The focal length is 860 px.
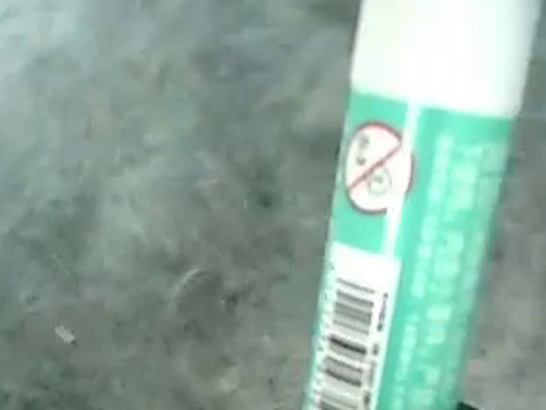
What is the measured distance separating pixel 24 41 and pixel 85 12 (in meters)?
0.016

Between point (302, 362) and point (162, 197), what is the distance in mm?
51

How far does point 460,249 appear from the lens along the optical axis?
0.109m

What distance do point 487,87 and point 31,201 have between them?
0.460ft

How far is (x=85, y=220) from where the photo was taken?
0.215 metres

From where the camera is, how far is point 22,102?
0.213 meters

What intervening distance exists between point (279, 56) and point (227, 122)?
1.9cm

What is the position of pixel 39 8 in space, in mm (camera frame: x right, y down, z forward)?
(-50, -42, 209)

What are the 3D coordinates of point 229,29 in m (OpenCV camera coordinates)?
(-0.009, -0.038, 0.202)

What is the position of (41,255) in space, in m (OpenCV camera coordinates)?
(-0.054, 0.012, 0.218)

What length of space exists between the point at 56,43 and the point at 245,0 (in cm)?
4.3

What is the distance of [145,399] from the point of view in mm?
221

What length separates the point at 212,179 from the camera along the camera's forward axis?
20.8cm

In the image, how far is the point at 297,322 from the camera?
0.210 meters

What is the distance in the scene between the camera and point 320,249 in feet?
0.676

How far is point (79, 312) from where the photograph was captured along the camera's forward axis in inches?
8.63

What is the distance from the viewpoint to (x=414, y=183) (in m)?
0.105

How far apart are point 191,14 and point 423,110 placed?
110 mm
